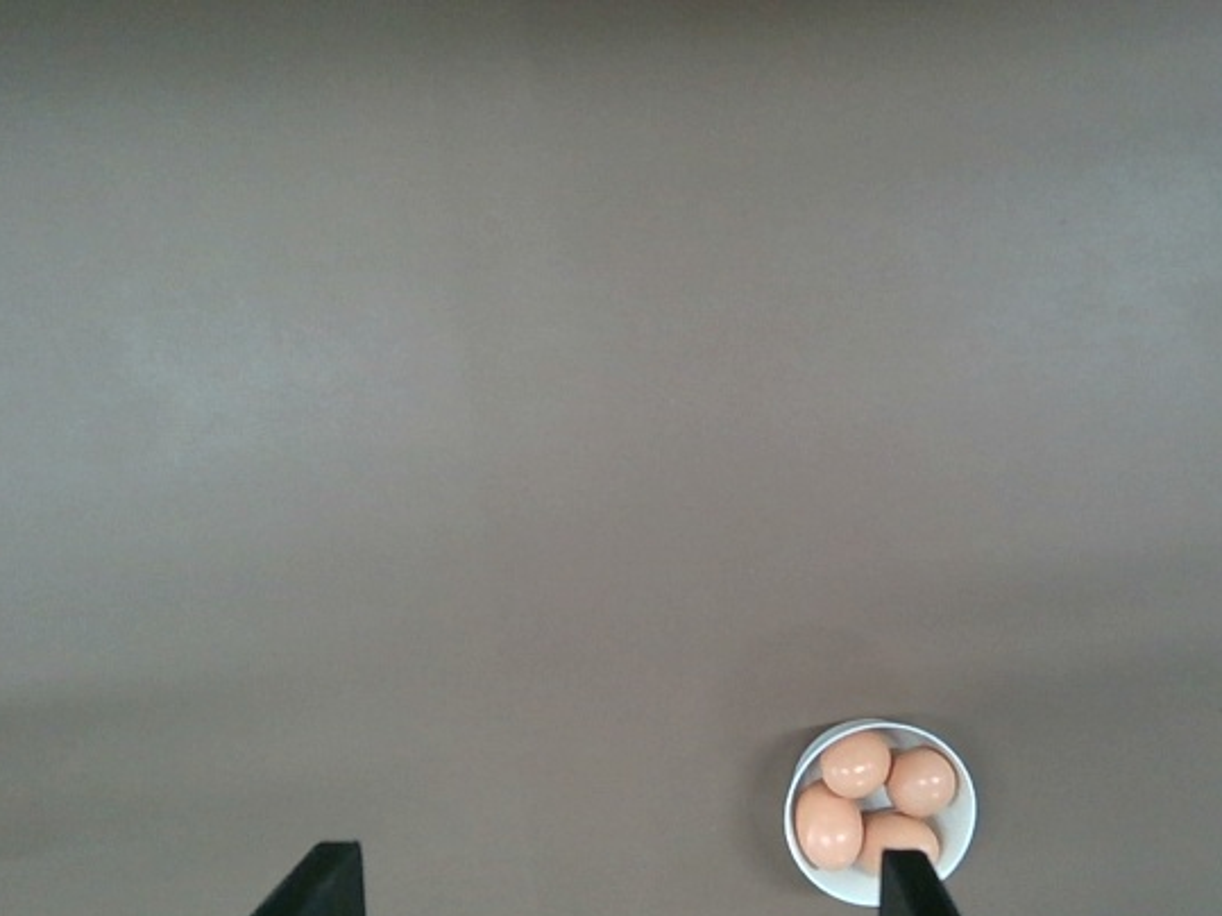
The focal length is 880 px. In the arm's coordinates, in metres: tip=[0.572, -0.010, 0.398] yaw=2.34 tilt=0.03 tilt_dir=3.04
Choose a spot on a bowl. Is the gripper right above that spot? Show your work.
Bowl: at (851, 885)
Where the gripper would land: (651, 580)
Gap right in the image ~ 0.120 m
Gap up in the image ~ -0.189 m
Image right, in the arm's axes = (cos(yaw), sin(yaw)) = (cos(2.34), sin(2.34)) = (-0.696, 0.718)
Image up, in the arm's axes = (-sin(yaw), cos(yaw)) = (-0.718, -0.696)
Move = gap right * image right + gap up * image up = 0.120 * (-0.696, 0.718) + (-0.189) * (-0.718, -0.696) = (0.052, 0.218) m
Target = tip + move = (0.572, -0.010) + (0.052, 0.218) = (0.624, 0.208) m
Distance to move = sqrt(0.052**2 + 0.218**2) = 0.224 m
Lined up (within 0.02 m)? 0.224 >= 0.02, so no
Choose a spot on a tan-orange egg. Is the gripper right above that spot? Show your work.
Tan-orange egg: at (892, 828)
Where the gripper would land: (651, 580)
Gap right in the image ~ 0.145 m
Gap up in the image ~ -0.151 m
Image right, in the arm's axes = (cos(yaw), sin(yaw)) = (cos(2.34), sin(2.34)) = (-0.696, 0.718)
Image up, in the arm's axes = (-sin(yaw), cos(yaw)) = (-0.718, -0.696)
Move = gap right * image right + gap up * image up = 0.145 * (-0.696, 0.718) + (-0.151) * (-0.718, -0.696) = (0.007, 0.209) m
Target = tip + move = (0.572, -0.010) + (0.007, 0.209) = (0.579, 0.199) m
Distance to move = sqrt(0.007**2 + 0.209**2) = 0.209 m
Lined up (within 0.02 m)? 0.209 >= 0.02, so no
